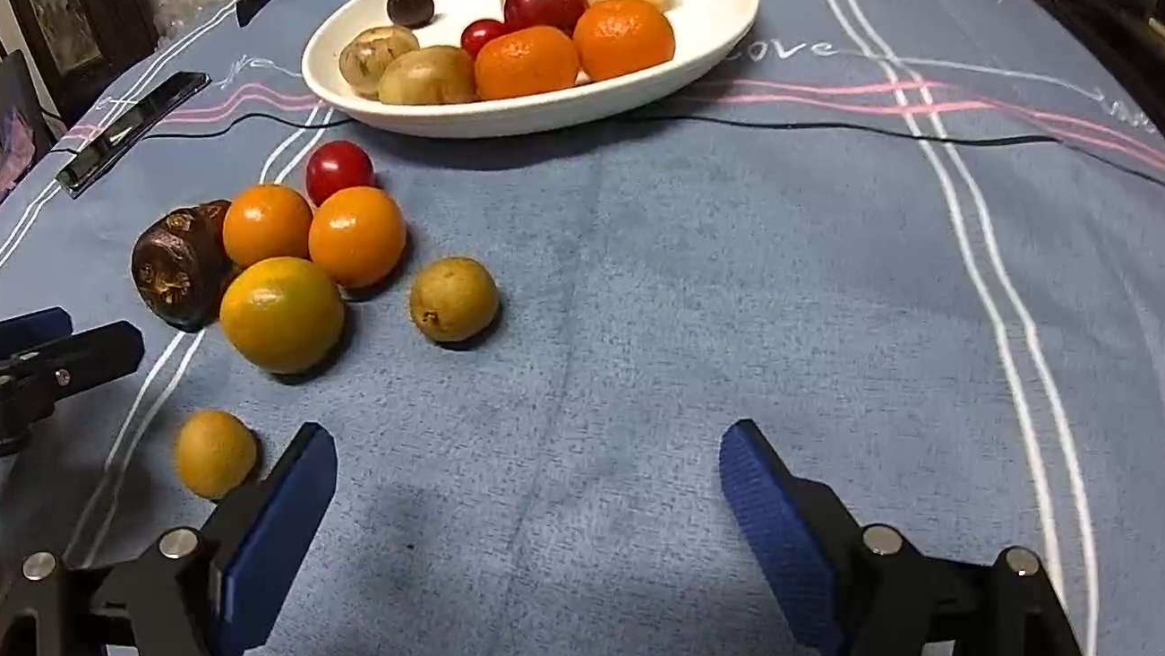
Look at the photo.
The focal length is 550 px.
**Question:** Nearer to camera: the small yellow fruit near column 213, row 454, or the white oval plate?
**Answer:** The small yellow fruit

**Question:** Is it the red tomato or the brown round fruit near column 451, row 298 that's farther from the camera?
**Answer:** The red tomato

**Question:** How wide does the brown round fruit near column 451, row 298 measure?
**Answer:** 27 millimetres

